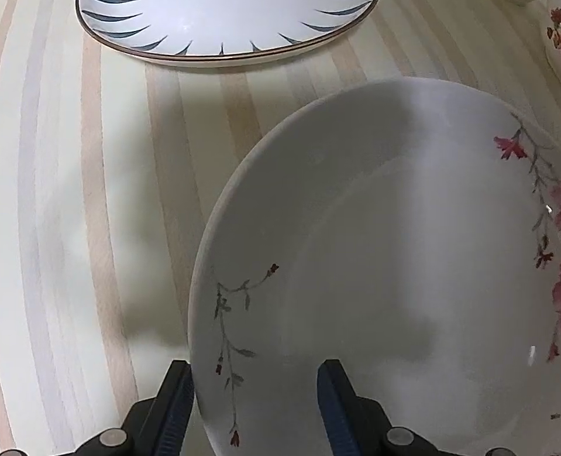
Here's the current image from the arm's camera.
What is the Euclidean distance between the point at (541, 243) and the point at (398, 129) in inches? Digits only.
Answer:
3.5
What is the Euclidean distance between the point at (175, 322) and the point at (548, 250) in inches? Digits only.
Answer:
7.2
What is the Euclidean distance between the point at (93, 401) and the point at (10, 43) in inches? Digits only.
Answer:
10.8
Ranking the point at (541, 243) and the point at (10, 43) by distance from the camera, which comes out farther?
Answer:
point at (10, 43)
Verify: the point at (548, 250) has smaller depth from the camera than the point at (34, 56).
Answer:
yes
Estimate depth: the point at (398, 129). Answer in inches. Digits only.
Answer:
5.5
